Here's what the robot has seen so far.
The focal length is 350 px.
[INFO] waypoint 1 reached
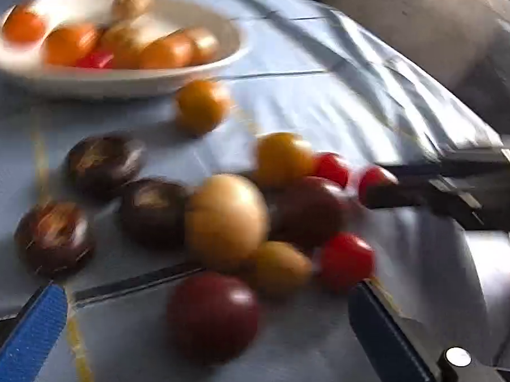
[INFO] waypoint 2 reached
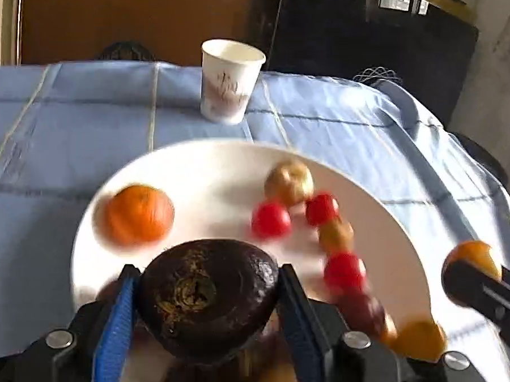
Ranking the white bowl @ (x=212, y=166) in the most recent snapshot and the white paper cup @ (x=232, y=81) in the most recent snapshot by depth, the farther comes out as the white paper cup.
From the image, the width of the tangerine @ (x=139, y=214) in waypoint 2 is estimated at 5.5 centimeters.
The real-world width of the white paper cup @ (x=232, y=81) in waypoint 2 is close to 6.2 centimeters.
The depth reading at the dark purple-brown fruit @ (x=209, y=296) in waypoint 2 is 10.6 centimeters.
